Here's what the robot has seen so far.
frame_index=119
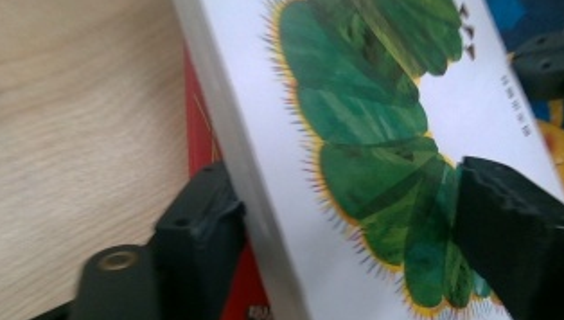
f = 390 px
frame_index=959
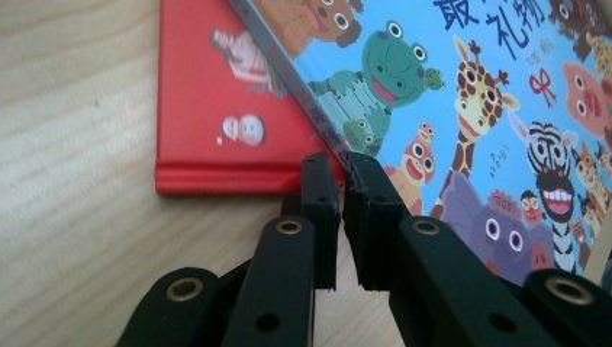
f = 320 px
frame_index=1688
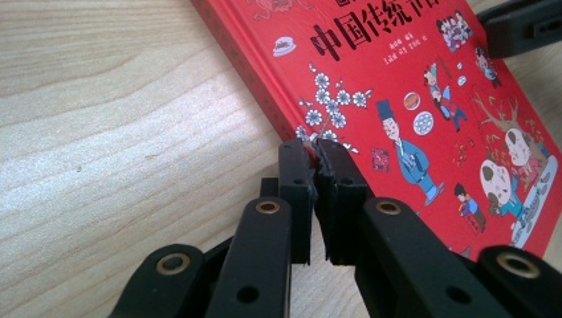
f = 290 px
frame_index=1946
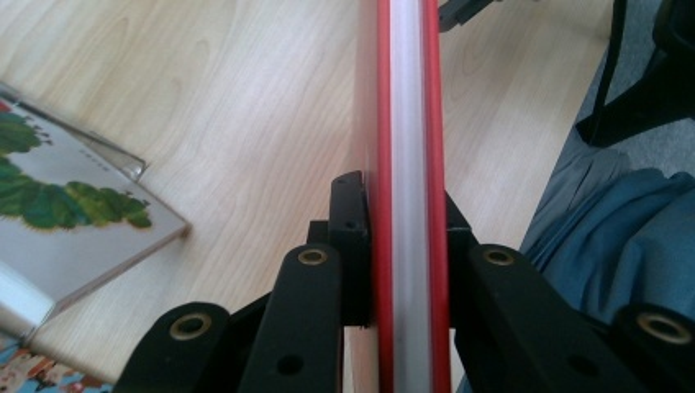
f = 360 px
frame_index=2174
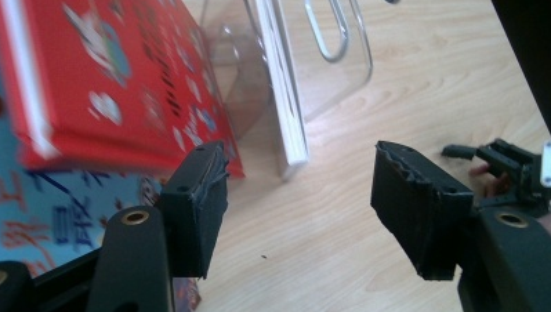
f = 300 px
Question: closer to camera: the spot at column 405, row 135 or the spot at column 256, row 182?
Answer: spot at column 256, row 182

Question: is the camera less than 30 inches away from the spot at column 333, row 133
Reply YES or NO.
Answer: YES

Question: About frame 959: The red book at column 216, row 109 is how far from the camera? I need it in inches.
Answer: 3.9

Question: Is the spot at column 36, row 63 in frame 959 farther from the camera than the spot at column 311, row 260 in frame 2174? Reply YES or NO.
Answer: NO

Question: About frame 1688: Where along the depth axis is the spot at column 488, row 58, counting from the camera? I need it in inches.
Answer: 7.2

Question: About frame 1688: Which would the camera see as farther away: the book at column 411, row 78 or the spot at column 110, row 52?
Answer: book at column 411, row 78

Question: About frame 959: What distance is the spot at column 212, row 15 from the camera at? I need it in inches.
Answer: 4.1

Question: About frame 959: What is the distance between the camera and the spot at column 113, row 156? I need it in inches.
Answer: 3.7

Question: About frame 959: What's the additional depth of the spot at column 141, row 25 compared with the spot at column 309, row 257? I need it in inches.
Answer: 1.7

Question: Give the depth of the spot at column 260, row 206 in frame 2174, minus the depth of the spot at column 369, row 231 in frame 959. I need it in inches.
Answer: 9.9

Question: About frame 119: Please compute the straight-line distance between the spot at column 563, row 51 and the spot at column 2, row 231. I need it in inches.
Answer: 8.2

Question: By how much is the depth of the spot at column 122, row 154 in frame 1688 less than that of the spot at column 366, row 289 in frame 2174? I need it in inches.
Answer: 10.3

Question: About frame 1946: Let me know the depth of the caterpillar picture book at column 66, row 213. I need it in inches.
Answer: 8.2

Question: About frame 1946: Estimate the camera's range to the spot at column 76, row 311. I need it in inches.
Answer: 10.9

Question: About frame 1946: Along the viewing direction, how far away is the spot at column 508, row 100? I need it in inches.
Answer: 14.1

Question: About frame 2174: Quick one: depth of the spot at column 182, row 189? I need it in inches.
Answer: 2.9

